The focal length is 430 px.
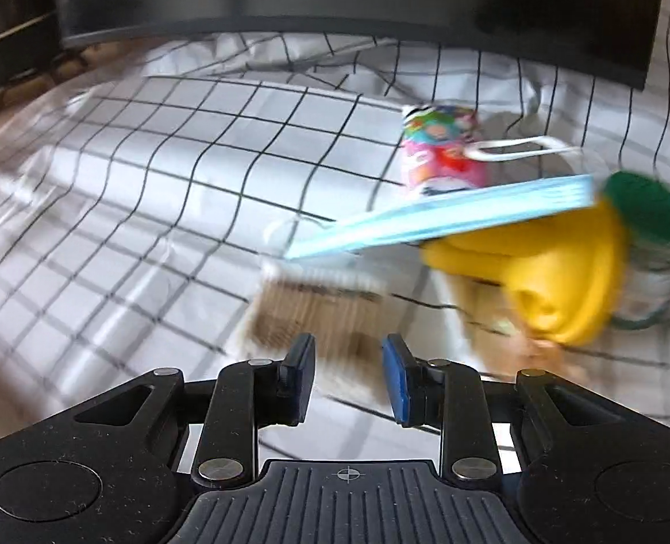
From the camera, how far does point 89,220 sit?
31.8 centimetres

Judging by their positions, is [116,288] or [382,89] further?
[382,89]

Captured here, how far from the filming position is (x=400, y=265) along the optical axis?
271 mm

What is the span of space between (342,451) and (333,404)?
27 mm

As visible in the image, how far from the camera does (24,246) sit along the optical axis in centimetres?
30.1

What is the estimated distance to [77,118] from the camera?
380 mm

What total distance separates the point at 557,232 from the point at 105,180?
352mm

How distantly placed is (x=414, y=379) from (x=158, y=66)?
0.57 m

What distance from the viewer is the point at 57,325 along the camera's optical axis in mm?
247

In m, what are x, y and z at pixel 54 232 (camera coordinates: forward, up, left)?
(0.309, 0.029, 0.242)

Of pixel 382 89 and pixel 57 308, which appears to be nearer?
pixel 57 308

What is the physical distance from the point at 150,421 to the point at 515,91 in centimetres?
43.6

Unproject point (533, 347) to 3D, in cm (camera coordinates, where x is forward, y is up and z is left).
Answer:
(21.2, -4.3, -10.7)

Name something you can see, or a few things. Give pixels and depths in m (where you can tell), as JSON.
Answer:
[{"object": "blue face mask", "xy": [436, 218]}, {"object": "yellow cloth", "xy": [558, 275], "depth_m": 0.189}, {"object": "checked cloth", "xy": [172, 147], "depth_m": 0.323}]

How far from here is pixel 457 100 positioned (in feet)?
1.31

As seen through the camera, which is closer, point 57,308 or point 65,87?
point 57,308

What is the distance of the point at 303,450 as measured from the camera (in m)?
0.20

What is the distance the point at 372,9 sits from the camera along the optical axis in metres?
0.34
